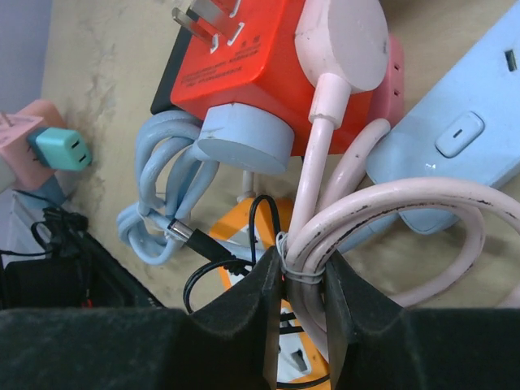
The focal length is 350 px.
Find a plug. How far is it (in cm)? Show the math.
Location: (58, 145)
Opposite edges: (58, 169), (60, 128)
Apparent span = sqrt((60 - 58)^2 + (169 - 128)^2) = 41 px
True span ≈ 4.3 cm
Depth = focal length * true span / apparent span = 350 * 4.3 / 41 = 36.7 cm
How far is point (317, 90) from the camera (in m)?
0.119
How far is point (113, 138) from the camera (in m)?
0.363
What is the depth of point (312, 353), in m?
0.166
